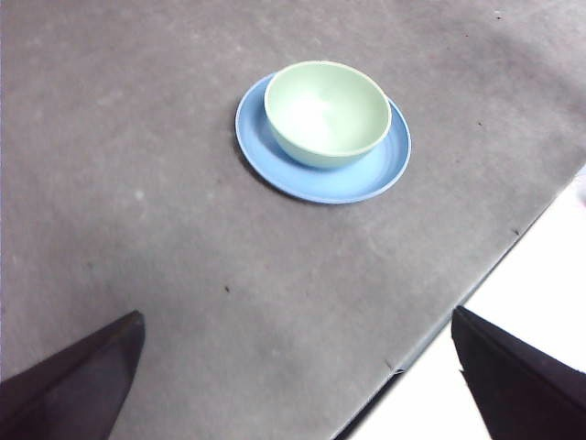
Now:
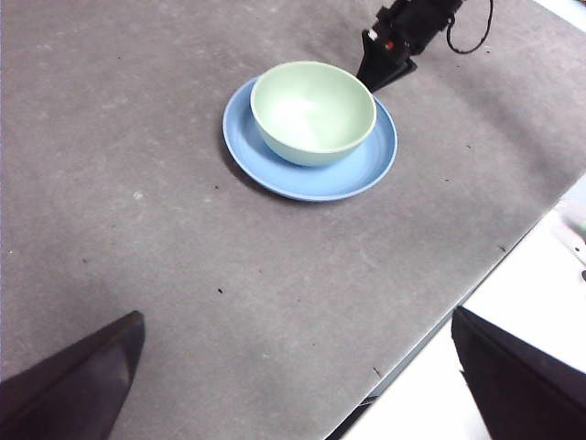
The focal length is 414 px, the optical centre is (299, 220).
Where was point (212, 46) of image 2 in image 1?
[208, 30]
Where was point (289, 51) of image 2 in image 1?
[288, 31]
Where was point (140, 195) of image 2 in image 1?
[142, 194]
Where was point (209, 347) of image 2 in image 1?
[218, 347]
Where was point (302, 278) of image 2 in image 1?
[309, 272]
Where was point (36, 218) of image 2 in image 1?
[38, 223]
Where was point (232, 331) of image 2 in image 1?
[240, 330]
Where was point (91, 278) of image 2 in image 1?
[96, 282]
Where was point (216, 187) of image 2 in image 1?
[219, 181]
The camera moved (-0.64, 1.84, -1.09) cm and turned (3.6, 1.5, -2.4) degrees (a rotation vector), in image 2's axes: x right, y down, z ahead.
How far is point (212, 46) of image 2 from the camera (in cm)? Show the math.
Match in image 1: (208, 30)
Lens distortion: small
Without the rotation = (208, 30) rotated by (-3.6, -1.5, 2.4) degrees = (207, 56)
Parallax in y = 56 − 46 = 10 px
Pixels from centre = 56 − 220 = -164 px
Depth = (focal length × move down − pixels from centre × move ahead) ÷ parallax = (414 × 1.84 − (-164) × (-1.09)) ÷ 10 = (761.76 − 178.76) ÷ 10 = 583 ÷ 10 = 58.3 cm
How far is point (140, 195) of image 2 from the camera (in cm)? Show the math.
Match in image 1: (142, 194)
Lens distortion: small
Without the rotation = (142, 194) rotated by (-3.6, -1.5, 2.4) degrees = (131, 213)
Parallax in y = 213 − 195 = 18 px
Pixels from centre = 213 − 220 = -7 px
Depth = (focal length × move down − pixels from centre × move ahead) ÷ parallax = (414 × 1.84 − (-7) × (-1.09)) ÷ 18 = (761.76 − 7.63) ÷ 18 = 754.13 ÷ 18 = 41.9 cm
